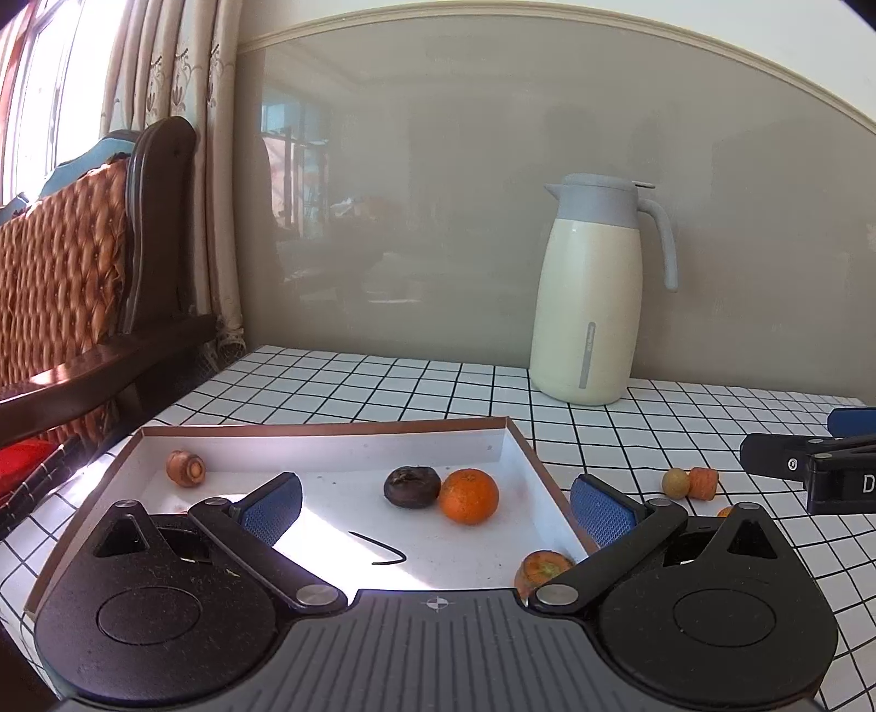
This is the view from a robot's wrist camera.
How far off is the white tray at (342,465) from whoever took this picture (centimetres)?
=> It's about 33.2 cm away.
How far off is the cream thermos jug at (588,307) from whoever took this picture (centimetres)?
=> It's about 42.9 cm away.
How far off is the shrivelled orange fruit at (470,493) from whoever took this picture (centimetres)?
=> It's about 27.5 cm away.
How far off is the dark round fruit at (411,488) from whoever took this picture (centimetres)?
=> It's about 29.0 cm away.
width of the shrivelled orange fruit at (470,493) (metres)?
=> 0.042 m wide.
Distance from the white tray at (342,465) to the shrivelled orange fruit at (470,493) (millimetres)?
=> That's roughly 117 mm.
